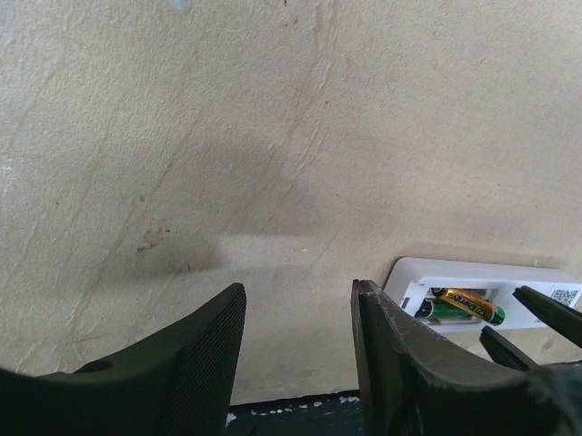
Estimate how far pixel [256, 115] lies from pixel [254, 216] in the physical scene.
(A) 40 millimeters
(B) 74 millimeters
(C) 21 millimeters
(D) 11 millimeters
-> A
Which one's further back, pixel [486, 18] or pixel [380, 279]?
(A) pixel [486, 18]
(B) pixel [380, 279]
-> B
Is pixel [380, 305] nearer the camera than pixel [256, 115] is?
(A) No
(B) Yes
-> B
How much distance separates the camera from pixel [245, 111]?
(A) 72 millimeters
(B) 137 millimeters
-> B
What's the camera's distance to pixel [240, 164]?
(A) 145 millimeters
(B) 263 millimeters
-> A
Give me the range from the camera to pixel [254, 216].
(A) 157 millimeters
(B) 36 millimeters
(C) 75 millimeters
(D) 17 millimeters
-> A
